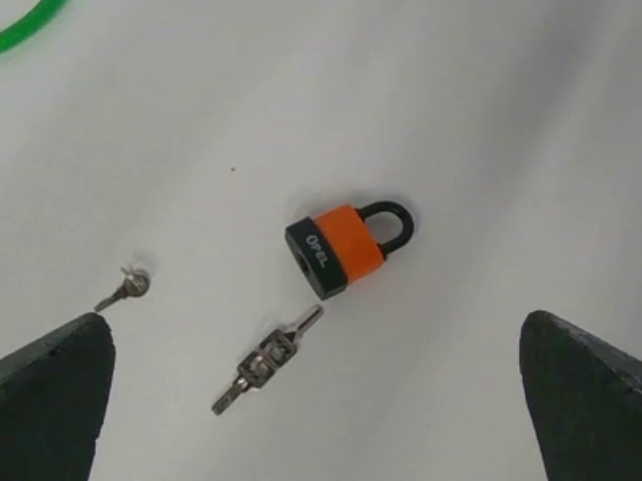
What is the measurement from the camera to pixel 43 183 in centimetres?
42.4

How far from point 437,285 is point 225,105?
17.8cm

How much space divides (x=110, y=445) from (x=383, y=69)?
28.8 centimetres

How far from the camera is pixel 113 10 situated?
47.4cm

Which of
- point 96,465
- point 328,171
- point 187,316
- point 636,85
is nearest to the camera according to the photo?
point 96,465

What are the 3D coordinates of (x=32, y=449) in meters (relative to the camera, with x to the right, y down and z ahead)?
(-0.046, 0.033, 0.108)

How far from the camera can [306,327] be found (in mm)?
392

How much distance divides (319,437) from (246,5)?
0.294 m

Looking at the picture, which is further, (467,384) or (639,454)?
(467,384)

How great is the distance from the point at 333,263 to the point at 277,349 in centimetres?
5.8

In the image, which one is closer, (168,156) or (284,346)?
(284,346)

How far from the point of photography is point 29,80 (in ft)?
1.483

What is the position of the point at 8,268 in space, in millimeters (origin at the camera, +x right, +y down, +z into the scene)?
(-185, 17, 403)

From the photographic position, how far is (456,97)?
17.77 inches

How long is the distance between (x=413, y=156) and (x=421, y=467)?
0.187m

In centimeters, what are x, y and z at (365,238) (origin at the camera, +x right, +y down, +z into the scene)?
(2.5, -0.1, 39.2)

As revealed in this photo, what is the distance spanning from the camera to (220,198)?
42.2cm

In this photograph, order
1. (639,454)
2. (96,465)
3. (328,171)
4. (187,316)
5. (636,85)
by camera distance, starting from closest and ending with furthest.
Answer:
1. (639,454)
2. (96,465)
3. (187,316)
4. (328,171)
5. (636,85)

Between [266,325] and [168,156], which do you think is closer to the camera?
[266,325]

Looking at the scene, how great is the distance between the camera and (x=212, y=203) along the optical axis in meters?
0.421

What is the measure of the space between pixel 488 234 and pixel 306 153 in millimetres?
123

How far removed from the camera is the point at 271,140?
0.438m

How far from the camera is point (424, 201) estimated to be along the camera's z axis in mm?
424
